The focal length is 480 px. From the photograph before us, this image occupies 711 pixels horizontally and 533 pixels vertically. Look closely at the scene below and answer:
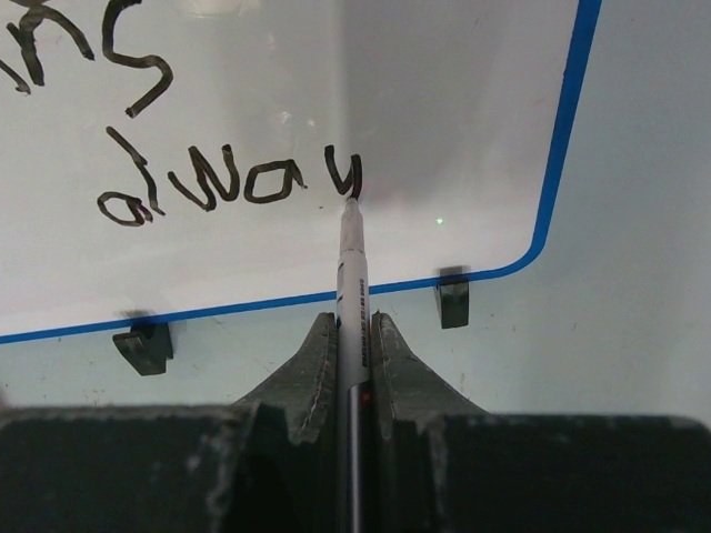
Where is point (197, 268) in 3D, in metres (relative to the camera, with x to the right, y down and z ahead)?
(-0.068, 0.001, 0.205)

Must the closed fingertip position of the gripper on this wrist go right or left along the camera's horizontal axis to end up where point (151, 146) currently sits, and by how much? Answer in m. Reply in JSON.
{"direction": "left", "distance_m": 0.067}

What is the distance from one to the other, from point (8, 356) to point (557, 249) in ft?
0.979

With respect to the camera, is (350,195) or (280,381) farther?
(350,195)

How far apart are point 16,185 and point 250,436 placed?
0.560ft

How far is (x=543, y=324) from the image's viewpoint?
0.791 feet

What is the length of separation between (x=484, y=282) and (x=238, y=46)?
0.163 m

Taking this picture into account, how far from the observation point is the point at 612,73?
0.759ft

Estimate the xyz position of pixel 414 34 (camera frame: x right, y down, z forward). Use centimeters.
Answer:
(1.6, -6.3, 13.0)

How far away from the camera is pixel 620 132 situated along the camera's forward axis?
233 millimetres

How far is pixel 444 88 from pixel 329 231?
7.2cm

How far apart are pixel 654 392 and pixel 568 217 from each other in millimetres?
100

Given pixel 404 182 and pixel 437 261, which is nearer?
pixel 404 182

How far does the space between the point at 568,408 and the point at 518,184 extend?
13.3 centimetres

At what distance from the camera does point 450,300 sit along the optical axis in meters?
0.216

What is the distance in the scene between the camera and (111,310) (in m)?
0.226

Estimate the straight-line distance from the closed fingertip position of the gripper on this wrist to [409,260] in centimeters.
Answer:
6.5

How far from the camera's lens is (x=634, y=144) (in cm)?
23.3

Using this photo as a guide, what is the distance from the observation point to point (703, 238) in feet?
0.766

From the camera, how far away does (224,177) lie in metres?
0.167

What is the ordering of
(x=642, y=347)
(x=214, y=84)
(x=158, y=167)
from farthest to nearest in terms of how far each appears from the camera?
(x=642, y=347) → (x=158, y=167) → (x=214, y=84)

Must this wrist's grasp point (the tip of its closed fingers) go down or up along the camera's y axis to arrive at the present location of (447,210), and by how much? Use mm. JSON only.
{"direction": "up", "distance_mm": 39}

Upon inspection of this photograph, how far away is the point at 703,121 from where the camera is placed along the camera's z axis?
9.06 inches

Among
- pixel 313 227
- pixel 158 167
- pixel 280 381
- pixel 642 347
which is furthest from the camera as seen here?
pixel 642 347

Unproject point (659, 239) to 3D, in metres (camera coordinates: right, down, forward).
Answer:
(0.151, -0.014, 0.235)

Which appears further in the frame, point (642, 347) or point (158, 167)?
point (642, 347)

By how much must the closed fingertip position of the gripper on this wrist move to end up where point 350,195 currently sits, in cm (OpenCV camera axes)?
(-0.3, -4.4, 2.7)
